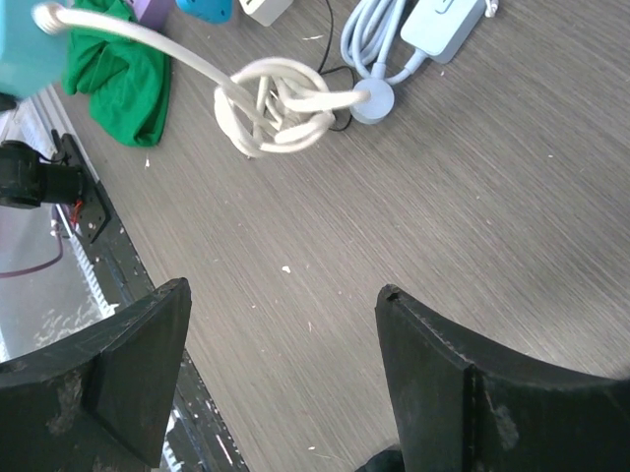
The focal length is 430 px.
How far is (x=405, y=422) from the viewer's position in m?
0.12

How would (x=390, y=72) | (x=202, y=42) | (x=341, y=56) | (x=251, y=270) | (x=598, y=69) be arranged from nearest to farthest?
(x=598, y=69) < (x=390, y=72) < (x=341, y=56) < (x=251, y=270) < (x=202, y=42)

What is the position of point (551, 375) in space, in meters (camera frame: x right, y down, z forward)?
(0.040, 0.024, 0.074)

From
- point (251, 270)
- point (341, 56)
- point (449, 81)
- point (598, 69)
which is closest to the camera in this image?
point (598, 69)

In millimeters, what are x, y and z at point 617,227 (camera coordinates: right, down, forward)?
(207, -6, 302)

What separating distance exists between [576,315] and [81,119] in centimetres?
72.9

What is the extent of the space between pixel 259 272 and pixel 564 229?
0.29m

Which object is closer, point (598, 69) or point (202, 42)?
point (598, 69)

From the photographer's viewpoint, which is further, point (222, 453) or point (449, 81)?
point (222, 453)

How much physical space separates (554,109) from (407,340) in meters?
0.28

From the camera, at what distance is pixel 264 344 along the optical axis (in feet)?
1.54

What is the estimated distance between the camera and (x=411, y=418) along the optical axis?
11.0 centimetres

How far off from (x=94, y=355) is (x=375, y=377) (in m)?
0.35

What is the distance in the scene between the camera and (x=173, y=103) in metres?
0.56

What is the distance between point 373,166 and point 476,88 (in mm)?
106

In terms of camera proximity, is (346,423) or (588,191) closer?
(588,191)

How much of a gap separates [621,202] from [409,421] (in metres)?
0.27

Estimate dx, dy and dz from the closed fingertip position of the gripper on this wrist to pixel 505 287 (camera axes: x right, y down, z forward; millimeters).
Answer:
(160, 21, 190)

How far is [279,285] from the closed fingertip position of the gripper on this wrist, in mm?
313

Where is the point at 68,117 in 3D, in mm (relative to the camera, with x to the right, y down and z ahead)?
(-424, -204, 706)

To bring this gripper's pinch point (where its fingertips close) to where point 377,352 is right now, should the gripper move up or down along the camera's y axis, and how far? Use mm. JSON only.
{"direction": "down", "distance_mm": 88}

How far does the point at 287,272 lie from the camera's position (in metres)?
0.45

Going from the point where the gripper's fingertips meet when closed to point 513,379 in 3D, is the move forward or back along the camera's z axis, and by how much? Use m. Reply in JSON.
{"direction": "back", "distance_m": 0.081}

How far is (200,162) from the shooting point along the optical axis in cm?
52.8

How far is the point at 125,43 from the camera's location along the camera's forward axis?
531 mm

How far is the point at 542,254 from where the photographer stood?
32.6 cm

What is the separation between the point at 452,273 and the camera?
36.1 cm
